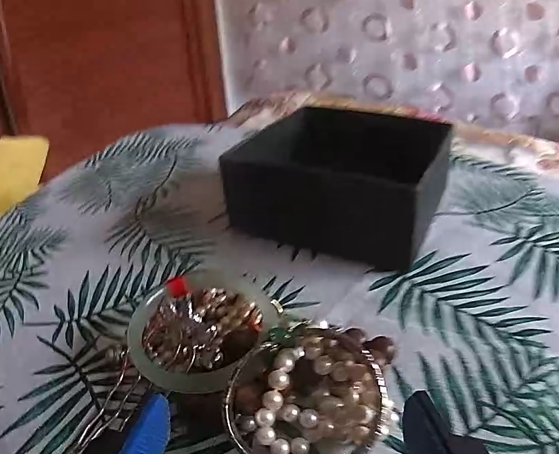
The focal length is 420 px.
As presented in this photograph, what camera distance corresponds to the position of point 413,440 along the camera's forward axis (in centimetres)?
9.2

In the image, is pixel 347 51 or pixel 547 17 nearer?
pixel 547 17

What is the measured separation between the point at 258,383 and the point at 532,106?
209.6 cm

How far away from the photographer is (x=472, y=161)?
37.3cm

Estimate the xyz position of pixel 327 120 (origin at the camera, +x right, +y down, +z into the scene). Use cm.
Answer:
(3.9, -9.0, 34.1)

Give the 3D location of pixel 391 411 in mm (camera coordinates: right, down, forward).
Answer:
(47, 75, 157)

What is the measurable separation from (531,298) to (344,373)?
131mm

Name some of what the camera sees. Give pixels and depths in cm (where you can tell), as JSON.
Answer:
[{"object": "pale green jade bangle", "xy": [199, 342]}, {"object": "open black box", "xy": [336, 183], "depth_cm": 22.7}]

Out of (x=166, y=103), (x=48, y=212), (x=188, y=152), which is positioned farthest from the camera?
(x=166, y=103)

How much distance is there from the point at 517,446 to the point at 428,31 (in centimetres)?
204.7

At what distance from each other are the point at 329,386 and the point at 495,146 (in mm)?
1228

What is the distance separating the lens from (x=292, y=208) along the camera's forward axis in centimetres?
25.2

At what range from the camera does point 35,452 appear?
0.491ft

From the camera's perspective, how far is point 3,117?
0.788 m

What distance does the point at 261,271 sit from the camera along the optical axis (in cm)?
25.2

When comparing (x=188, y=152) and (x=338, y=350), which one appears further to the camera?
(x=188, y=152)

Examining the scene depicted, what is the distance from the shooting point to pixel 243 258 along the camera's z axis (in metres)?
0.265

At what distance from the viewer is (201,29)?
1331 mm
